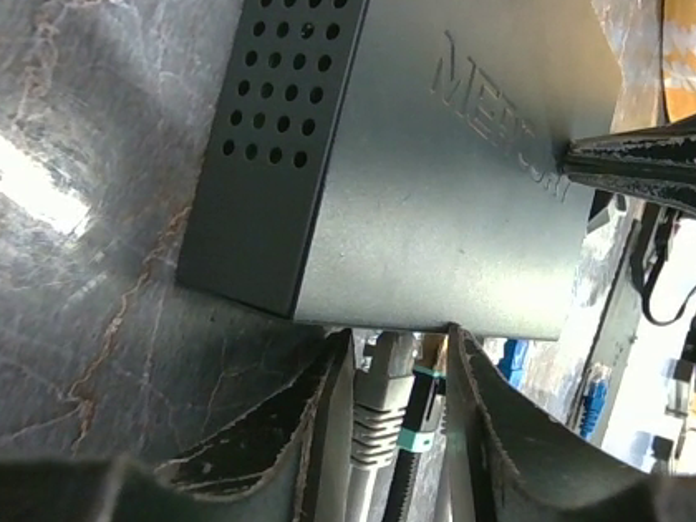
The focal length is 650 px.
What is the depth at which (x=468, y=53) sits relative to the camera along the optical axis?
0.12 metres

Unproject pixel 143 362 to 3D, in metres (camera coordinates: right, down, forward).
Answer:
(-0.033, 0.016, 0.109)

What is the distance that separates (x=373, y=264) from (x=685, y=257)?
0.52m

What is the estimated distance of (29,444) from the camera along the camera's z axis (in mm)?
95

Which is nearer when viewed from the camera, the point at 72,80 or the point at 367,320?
the point at 72,80

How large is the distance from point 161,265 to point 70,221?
0.02m

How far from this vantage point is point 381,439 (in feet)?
0.48

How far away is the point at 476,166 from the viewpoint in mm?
138

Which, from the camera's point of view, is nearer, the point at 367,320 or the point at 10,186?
the point at 10,186

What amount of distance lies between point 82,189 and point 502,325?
115mm

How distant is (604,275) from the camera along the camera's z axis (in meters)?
0.39

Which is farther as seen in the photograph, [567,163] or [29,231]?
[567,163]

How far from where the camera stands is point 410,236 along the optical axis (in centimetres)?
12.0

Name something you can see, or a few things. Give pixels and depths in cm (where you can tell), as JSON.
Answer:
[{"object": "grey plug", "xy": [385, 393], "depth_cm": 14.3}, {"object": "teal band", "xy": [416, 441]}]

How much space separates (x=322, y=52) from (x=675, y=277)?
0.51 meters

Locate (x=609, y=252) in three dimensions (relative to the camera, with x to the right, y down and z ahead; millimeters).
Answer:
(159, -5, 384)

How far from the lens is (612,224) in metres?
0.38

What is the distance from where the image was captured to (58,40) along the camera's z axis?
0.09m
